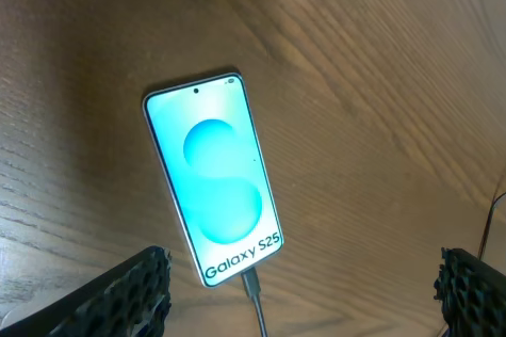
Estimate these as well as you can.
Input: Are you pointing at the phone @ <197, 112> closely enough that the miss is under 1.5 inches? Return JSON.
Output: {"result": false}
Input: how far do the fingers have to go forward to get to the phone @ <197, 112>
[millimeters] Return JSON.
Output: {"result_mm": 145}
